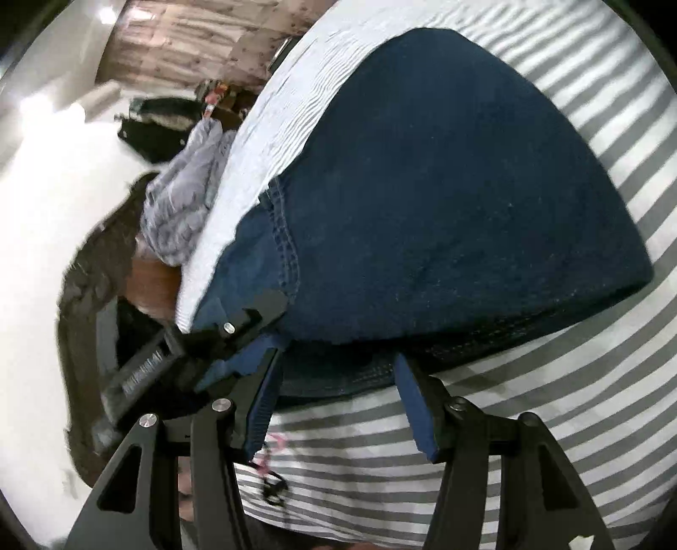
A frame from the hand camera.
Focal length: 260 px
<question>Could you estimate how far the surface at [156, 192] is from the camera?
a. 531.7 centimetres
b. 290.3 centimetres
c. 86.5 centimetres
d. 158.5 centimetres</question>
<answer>c. 86.5 centimetres</answer>
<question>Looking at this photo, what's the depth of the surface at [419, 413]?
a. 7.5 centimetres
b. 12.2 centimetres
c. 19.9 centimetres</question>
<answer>a. 7.5 centimetres</answer>
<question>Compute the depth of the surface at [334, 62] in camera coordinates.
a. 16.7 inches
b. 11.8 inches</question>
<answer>b. 11.8 inches</answer>
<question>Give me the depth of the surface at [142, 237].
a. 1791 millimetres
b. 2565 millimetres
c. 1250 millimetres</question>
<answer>c. 1250 millimetres</answer>
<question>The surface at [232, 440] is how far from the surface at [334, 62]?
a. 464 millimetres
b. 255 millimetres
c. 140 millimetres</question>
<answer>a. 464 millimetres</answer>
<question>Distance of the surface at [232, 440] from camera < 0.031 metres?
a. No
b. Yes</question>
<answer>a. No</answer>
